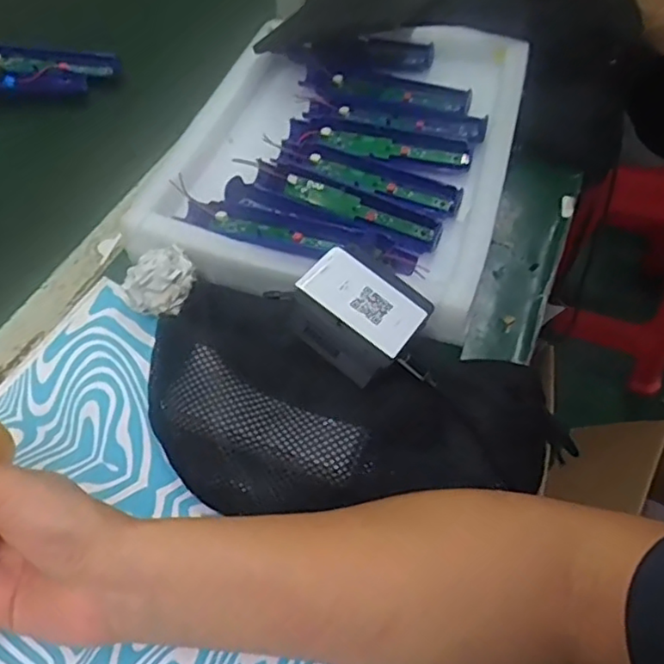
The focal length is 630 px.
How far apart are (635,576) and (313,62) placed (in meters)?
0.568

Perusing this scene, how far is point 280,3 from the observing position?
0.747 m

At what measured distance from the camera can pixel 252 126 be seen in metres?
0.611

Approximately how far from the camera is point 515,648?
321 millimetres

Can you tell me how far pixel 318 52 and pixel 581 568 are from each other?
1.864 feet

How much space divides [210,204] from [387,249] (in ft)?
0.510

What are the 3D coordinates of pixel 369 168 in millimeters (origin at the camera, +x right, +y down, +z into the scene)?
(33, -145, 558)

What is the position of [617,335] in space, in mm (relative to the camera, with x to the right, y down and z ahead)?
(595, 8, 1310)

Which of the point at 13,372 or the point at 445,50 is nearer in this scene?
the point at 13,372

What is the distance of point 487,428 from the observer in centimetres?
41.1

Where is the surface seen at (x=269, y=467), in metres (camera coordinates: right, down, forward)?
(-0.041, 0.089, 0.415)

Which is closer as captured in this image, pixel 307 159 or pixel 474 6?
pixel 307 159

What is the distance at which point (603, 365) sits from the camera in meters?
1.382

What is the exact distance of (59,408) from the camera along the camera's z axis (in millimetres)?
450

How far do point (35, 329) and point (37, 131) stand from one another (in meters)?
0.248

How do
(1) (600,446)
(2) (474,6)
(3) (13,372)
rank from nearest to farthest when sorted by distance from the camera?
(3) (13,372), (2) (474,6), (1) (600,446)

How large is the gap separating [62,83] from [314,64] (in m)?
0.275

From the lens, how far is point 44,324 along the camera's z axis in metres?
0.494

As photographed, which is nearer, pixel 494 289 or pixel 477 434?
pixel 477 434

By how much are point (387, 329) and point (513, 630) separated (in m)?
0.184

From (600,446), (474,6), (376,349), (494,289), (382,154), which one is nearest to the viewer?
(376,349)

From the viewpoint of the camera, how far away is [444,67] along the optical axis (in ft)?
2.027

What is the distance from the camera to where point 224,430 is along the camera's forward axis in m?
0.420
